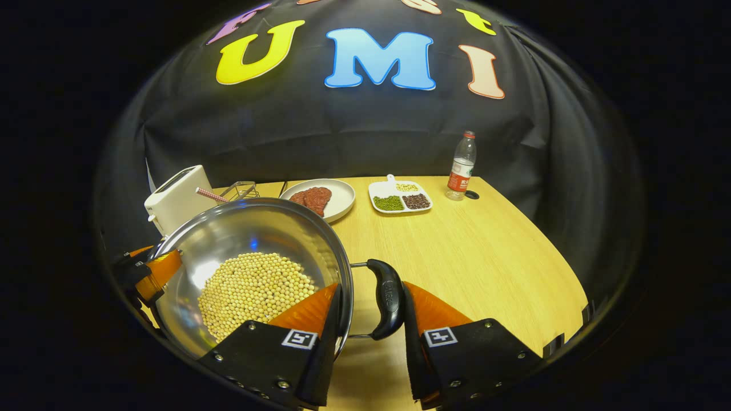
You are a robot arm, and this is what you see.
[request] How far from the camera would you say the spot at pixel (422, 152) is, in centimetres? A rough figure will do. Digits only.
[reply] 58
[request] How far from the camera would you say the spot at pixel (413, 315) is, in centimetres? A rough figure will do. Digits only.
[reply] 9
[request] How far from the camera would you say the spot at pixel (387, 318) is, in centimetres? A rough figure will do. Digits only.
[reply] 10
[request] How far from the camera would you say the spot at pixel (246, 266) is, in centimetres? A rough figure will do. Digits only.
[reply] 20
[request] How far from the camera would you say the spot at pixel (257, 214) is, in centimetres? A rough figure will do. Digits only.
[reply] 22
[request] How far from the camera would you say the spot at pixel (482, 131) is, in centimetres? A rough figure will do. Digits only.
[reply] 52
